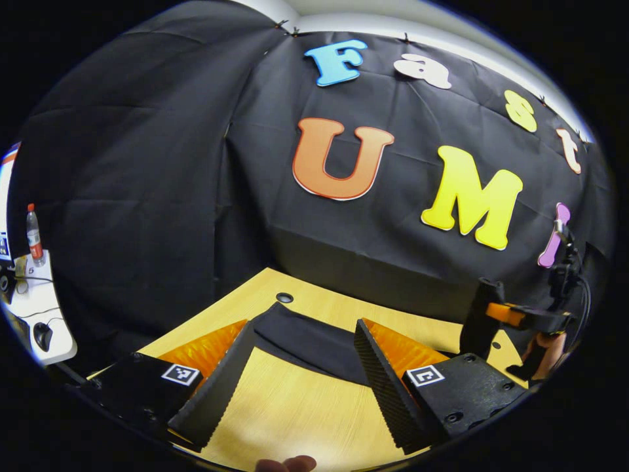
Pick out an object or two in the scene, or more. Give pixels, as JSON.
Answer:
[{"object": "bottle", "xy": [33, 236]}, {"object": "white side table", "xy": [46, 328]}]

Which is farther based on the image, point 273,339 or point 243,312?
point 243,312

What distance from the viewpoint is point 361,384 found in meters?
0.312

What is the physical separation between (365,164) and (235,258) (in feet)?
2.045

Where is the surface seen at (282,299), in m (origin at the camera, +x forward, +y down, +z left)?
(0.582, 0.210, 0.095)

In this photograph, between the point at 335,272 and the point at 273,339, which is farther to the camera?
the point at 335,272

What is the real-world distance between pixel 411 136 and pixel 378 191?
0.247 m

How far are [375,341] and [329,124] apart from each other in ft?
2.323

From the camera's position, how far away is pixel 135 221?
19.57 inches

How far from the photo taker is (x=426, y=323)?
23.82 inches

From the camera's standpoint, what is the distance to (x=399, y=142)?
56.9 centimetres

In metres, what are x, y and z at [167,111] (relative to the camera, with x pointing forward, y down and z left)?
(0.432, -0.463, 0.470)

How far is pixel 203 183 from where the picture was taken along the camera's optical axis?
66.1 cm

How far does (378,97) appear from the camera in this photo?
21.59 inches

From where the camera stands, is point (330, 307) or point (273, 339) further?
point (330, 307)

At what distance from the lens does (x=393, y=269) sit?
2.064 feet

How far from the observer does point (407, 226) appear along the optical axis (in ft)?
1.959

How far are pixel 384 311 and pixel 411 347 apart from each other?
62.4 cm
